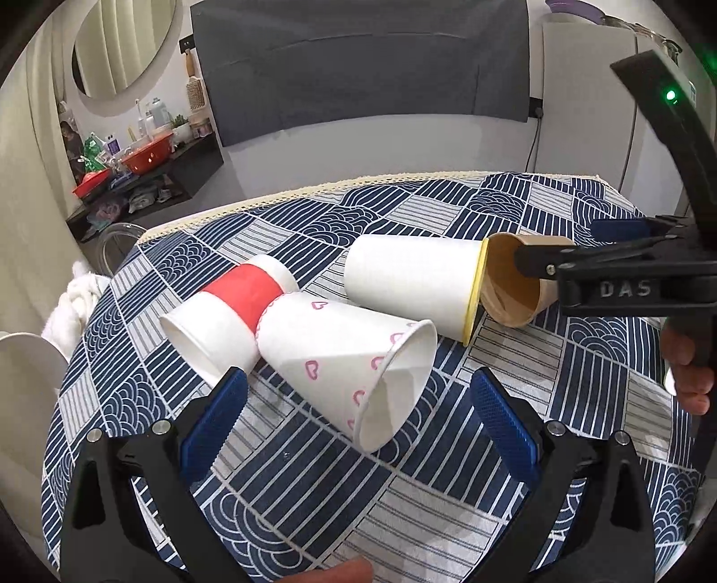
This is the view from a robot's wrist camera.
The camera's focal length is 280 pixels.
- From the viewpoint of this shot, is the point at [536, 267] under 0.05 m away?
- No
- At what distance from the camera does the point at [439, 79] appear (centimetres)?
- 68 cm
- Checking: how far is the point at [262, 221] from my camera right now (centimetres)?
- 34 cm
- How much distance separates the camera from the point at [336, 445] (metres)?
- 0.15 m
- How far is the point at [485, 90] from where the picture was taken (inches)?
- 27 in
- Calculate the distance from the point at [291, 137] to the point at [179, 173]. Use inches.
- 16 in
